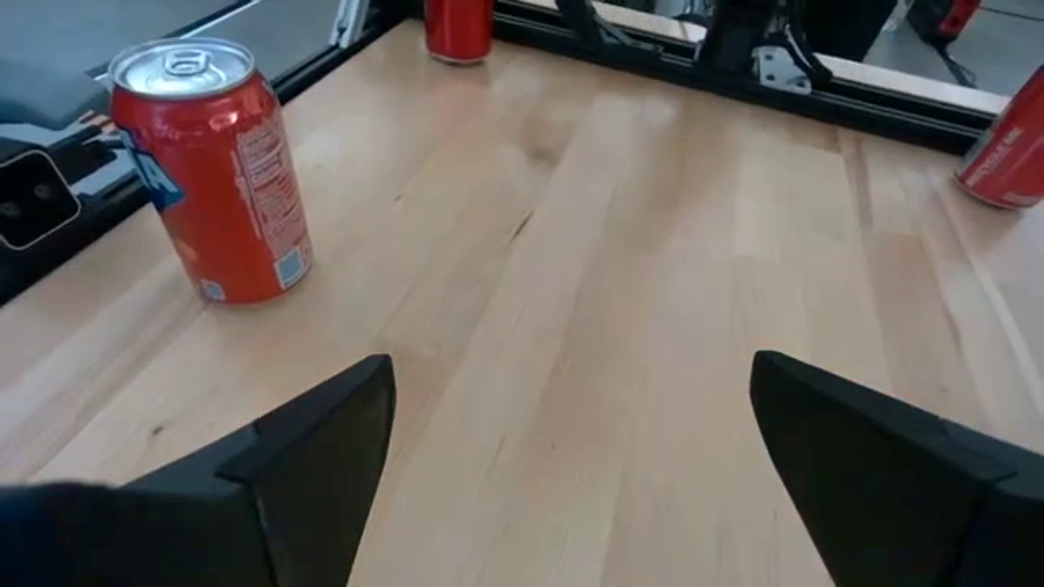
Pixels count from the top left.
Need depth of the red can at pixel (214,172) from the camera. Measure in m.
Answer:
0.220
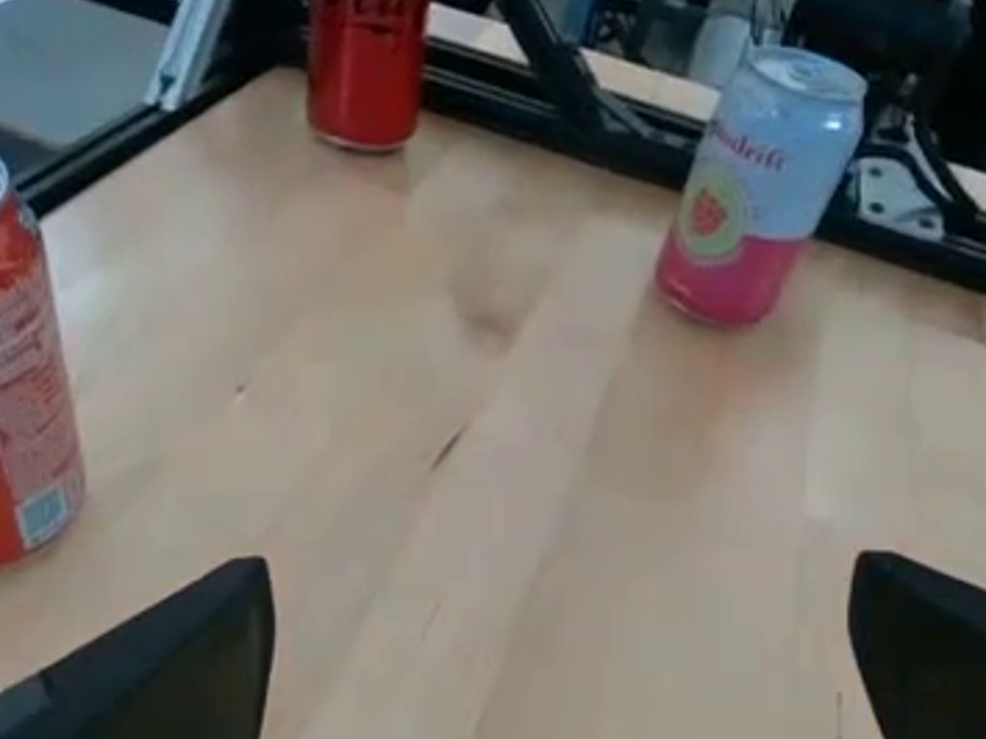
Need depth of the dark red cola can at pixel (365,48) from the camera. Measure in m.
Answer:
0.477
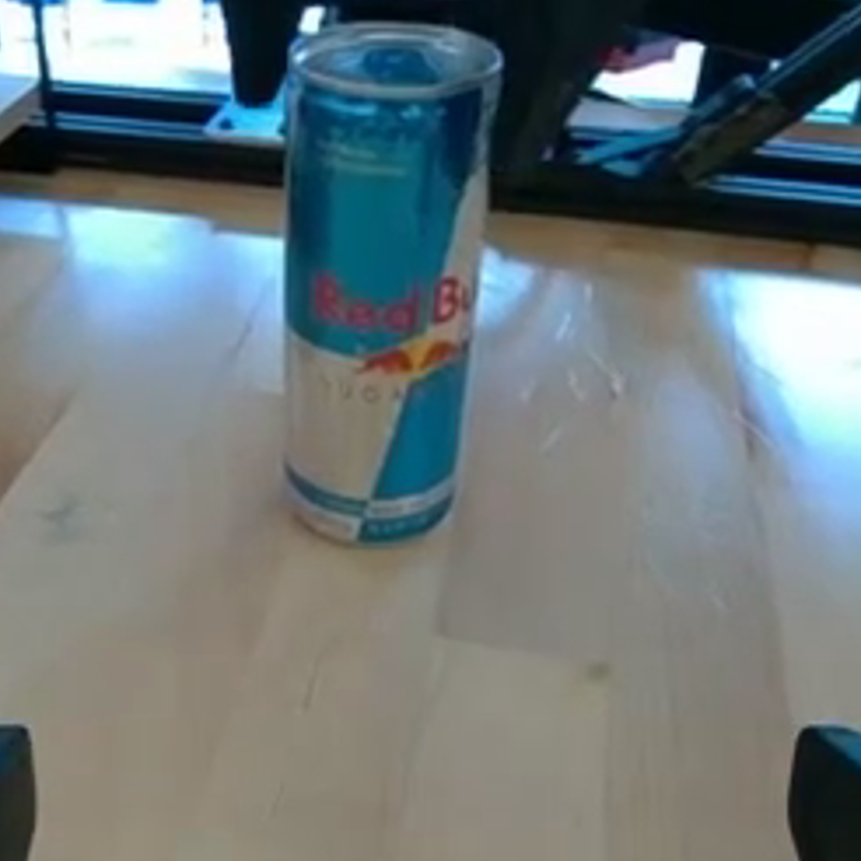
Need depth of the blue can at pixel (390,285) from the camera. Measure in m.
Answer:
0.280
